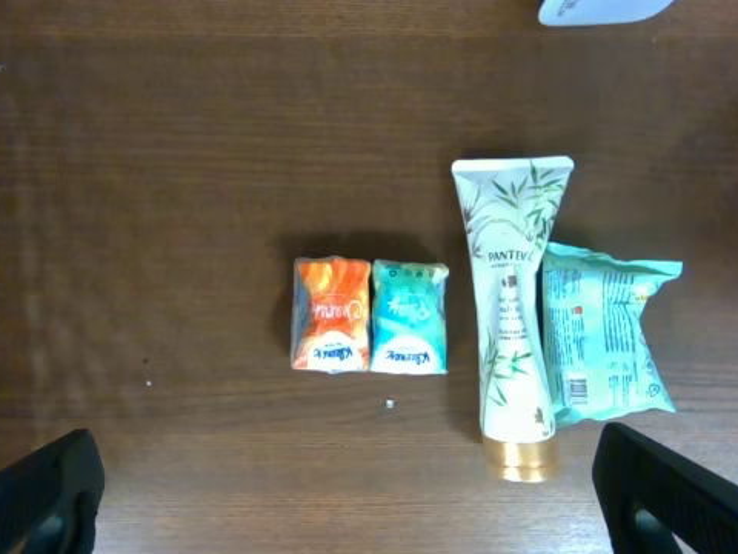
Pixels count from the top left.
Prompt: Tapping the orange packet at <331, 307> on its right side as the camera sees it: will that move the orange packet at <331, 307> away from the Pantene tube?
1: no
2: yes
Response: 2

Prompt: Trimming the picture strip by strip from its bottom, does the teal packet at <409, 283> survive longer than the Pantene tube?
1: no
2: yes
Response: 1

Prompt: To push the Pantene tube off the nearer of the photo's left and right edges, which side of it do I poke, right or left?
1: left
2: right
Response: 1

Prompt: Rejecting the object shown higher in the frame, which of the Pantene tube or the teal packet at <409, 283> would be chosen?
1: the Pantene tube
2: the teal packet
Response: 2

